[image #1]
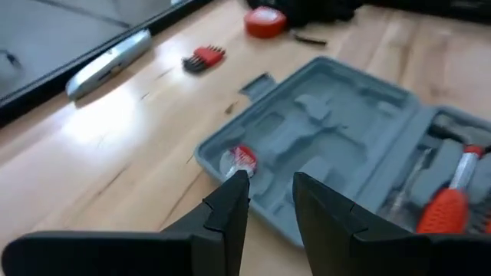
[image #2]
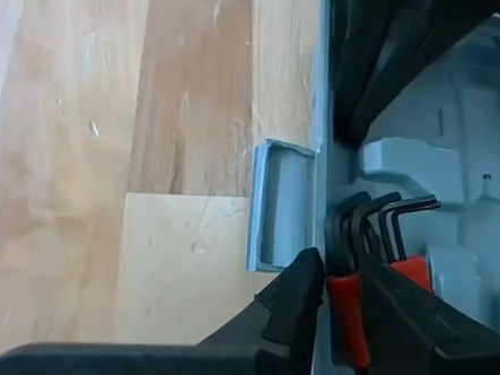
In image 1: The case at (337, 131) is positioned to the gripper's right.
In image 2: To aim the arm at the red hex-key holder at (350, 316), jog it 0.00 m right and 0.01 m down.
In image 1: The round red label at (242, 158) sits 0.11 m from the gripper's fingertips.
